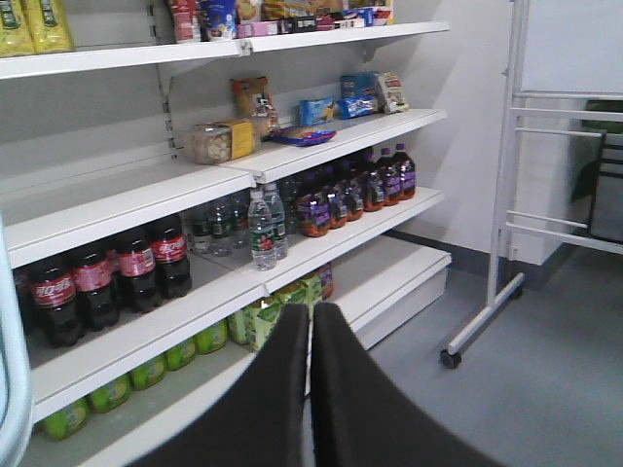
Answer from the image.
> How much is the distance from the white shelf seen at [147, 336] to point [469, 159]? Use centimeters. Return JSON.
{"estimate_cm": 138.6}
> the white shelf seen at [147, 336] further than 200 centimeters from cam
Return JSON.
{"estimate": false}
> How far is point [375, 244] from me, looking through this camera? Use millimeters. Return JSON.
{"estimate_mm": 1975}
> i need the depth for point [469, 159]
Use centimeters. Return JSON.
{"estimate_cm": 190.1}
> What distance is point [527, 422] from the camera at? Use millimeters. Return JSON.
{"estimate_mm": 1290}
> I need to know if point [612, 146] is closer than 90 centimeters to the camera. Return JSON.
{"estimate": false}
